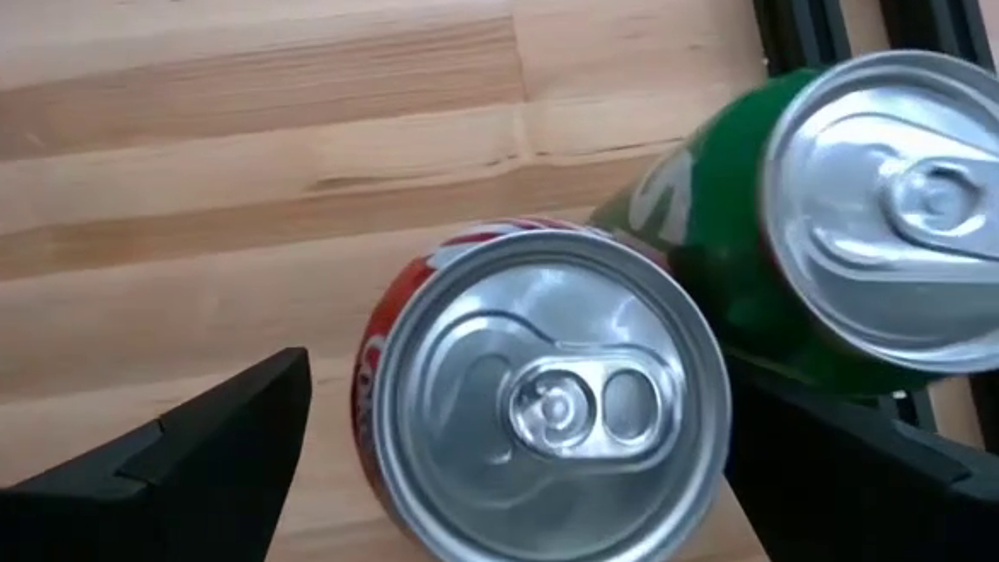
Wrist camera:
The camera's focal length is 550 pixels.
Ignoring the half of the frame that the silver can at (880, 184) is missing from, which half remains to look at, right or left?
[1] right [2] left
1
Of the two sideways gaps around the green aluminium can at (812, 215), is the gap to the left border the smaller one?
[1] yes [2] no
2
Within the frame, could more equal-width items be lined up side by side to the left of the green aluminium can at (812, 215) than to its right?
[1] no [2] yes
2
